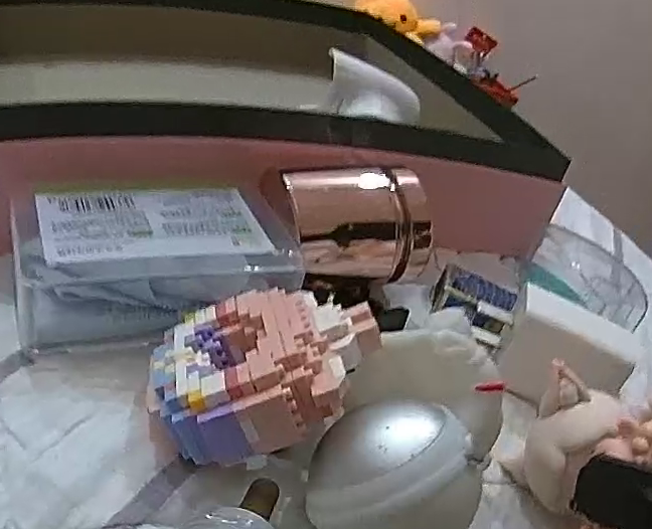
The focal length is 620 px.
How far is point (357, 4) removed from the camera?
126.4 cm

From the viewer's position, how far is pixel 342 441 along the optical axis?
0.485 feet

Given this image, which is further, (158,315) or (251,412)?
(158,315)

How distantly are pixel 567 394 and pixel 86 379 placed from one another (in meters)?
0.147

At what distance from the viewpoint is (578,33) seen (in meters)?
1.483

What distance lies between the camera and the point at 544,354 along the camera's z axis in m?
0.223

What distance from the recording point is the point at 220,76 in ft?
1.320

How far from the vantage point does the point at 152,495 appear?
0.477ft

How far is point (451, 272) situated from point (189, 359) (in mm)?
137

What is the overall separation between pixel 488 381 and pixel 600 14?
1648 millimetres

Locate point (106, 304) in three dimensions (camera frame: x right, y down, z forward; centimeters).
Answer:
(-6.4, 1.1, 17.5)

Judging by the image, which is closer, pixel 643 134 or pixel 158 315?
pixel 158 315

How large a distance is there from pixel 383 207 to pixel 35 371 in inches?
5.05

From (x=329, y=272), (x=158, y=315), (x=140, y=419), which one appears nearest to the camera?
(x=140, y=419)

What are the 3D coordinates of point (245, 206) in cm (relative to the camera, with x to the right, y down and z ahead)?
(-2.7, -2.0, 21.4)

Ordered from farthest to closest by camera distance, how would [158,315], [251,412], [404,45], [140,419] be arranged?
[404,45] → [158,315] → [140,419] → [251,412]

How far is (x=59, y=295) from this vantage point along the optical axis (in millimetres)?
167

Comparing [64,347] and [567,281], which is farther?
[567,281]

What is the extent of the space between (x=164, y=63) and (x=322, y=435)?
1.059ft

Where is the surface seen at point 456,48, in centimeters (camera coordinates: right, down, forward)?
(30.6, -48.0, 129.9)

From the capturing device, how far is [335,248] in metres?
0.215

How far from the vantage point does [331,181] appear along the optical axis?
0.715 feet

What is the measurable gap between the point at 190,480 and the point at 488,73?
1420mm
